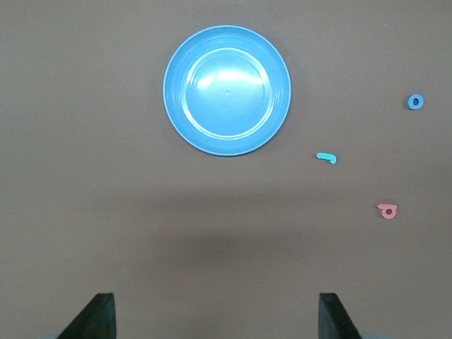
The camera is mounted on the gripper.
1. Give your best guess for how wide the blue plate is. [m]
roughly 0.198 meters
